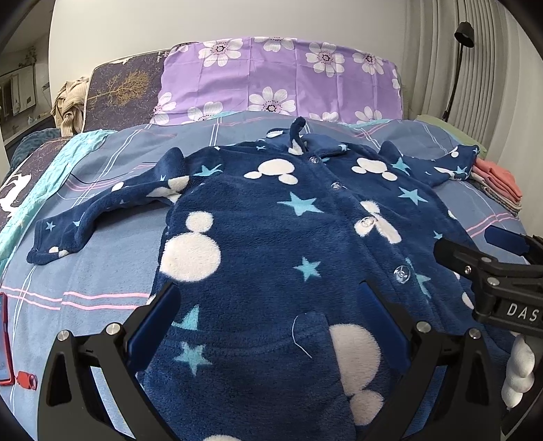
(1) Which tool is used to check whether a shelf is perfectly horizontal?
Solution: A spirit level
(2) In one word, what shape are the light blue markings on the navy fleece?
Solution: Stars
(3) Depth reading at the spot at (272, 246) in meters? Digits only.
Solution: 0.206
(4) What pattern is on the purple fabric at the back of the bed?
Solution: It has a pattern of white flowers.
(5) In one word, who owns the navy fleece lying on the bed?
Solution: Unknown
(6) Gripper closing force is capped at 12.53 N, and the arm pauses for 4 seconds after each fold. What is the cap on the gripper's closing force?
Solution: 12.53 N
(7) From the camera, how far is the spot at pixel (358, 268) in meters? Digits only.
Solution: 0.187
